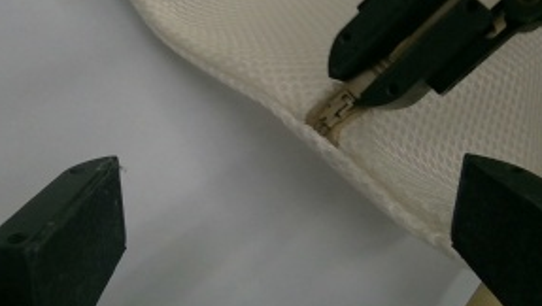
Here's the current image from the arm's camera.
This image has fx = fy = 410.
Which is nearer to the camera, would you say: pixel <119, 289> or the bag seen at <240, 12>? Comparing pixel <119, 289> and the bag seen at <240, 12>, the smaller distance from the camera belongs to pixel <119, 289>.
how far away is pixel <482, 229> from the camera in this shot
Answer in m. Seen from the camera, pixel <482, 229> lies at a depth of 0.089 meters.
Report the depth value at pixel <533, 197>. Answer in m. From the viewpoint of this photo, pixel <533, 197> is 0.077 meters away.
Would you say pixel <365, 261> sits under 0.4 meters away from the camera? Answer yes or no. yes
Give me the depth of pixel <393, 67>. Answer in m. Along the camera's viewing axis, pixel <393, 67> is 0.117 meters out.
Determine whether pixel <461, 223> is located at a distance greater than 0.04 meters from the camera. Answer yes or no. yes
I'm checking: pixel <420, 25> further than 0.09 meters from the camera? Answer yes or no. yes
